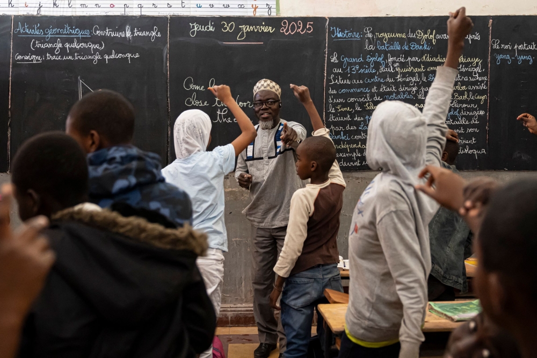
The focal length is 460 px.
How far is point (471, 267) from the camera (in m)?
2.93
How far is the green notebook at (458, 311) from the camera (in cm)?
200.2
